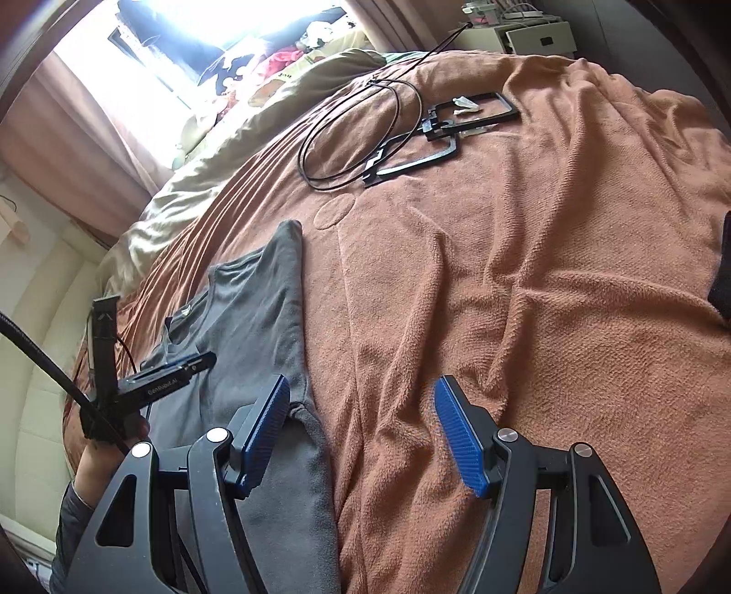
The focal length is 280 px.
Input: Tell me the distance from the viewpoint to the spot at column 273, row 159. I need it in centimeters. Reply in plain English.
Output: Relative to the camera, the spot at column 273, row 159 sits at a depth of 44.4 cm.
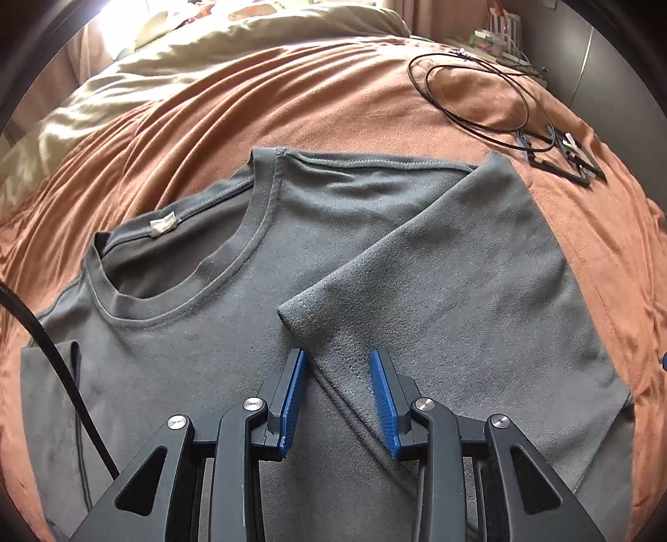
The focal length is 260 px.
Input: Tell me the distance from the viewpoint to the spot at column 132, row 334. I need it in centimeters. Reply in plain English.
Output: Relative to the camera, the spot at column 132, row 334 sits at a depth of 12.4 cm.
